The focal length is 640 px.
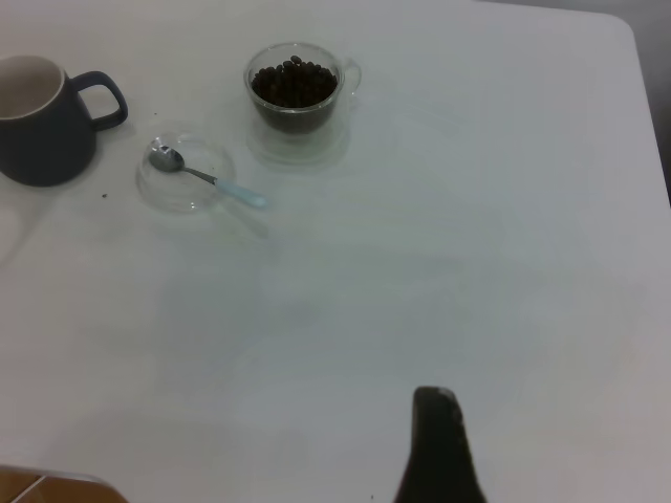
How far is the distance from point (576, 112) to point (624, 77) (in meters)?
0.08

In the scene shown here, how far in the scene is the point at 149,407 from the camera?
0.48m

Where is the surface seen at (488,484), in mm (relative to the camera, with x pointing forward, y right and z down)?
(453, 111, 160)

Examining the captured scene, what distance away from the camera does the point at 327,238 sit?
1.836 feet

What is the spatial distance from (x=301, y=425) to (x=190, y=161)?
0.897 ft

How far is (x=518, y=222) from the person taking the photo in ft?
1.88

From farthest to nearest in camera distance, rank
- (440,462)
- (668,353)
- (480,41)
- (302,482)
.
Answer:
(480,41) > (668,353) > (302,482) > (440,462)

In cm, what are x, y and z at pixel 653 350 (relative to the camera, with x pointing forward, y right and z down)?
(51.0, 25.6, 7.4)

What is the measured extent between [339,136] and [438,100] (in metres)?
0.11

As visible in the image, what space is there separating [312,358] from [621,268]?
0.904 feet

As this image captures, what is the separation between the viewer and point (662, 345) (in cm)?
51.2

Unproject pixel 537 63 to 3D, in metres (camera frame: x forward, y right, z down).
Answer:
(0.682, 0.219, -0.206)

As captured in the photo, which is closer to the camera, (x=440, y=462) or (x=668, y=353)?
(x=440, y=462)

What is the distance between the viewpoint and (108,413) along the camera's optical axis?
1.553 ft

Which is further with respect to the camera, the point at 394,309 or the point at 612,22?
the point at 612,22

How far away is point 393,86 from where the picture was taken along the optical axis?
2.165ft

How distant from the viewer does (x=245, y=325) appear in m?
0.51

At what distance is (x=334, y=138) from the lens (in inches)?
24.43

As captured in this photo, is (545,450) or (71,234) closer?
(545,450)

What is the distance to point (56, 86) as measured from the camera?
54.1cm

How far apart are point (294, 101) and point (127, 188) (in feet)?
0.56

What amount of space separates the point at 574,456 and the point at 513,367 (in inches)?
2.98

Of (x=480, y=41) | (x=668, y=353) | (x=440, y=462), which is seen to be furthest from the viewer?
(x=480, y=41)
